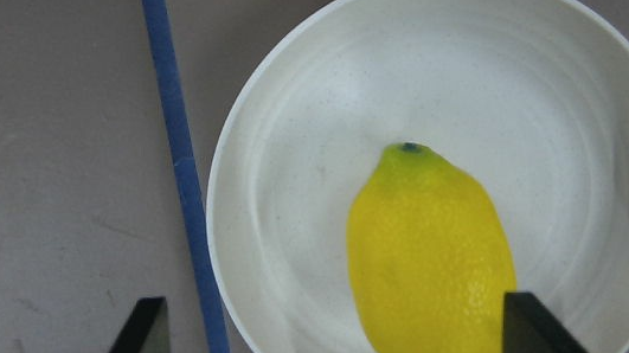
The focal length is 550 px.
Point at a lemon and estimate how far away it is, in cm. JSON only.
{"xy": [429, 260], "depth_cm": 18.7}
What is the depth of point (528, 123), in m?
0.241
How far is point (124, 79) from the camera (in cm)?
24.0
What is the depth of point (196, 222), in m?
0.250
